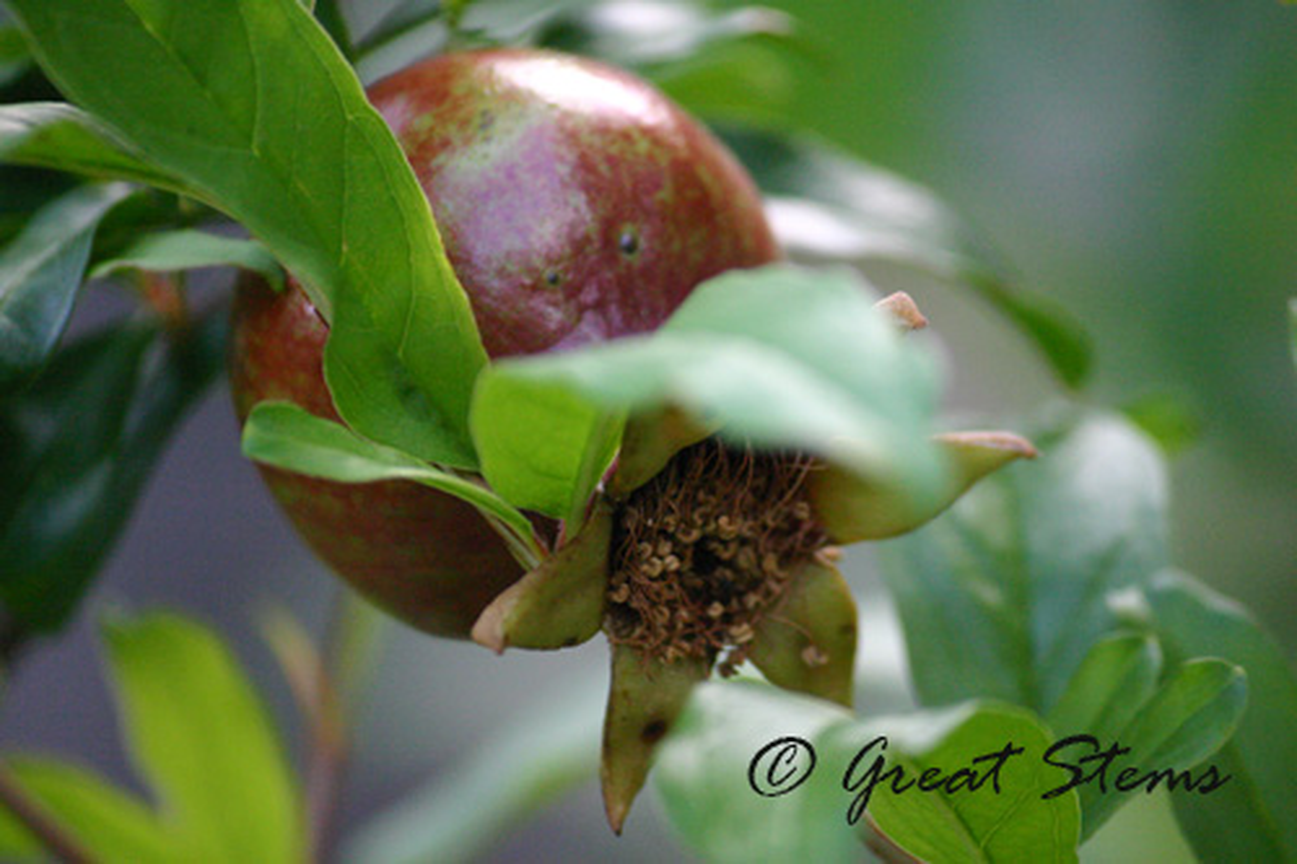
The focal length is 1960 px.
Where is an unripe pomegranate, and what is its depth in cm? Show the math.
Location: (678, 494)
Edges: (444, 58), (709, 673)
Size in the image = √((709 - 444)² + (673 - 58)²) = 670 px
Physical size ≈ 7.8 cm
Distance from the camera = focal length × physical size / size in the image = 1960 × 7.8 / 670 = 22.8 cm
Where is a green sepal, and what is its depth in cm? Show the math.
Location: (898, 509)
Edges: (818, 517), (1031, 444)
Size in the image = √((1031 - 818)² + (517 - 444)²) = 225 px
Physical size ≈ 2.6 cm
Distance from the camera = focal length × physical size / size in the image = 1960 × 2.6 / 225 = 22.6 cm
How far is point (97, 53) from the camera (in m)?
0.213
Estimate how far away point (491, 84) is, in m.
0.234
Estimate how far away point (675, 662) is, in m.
0.228
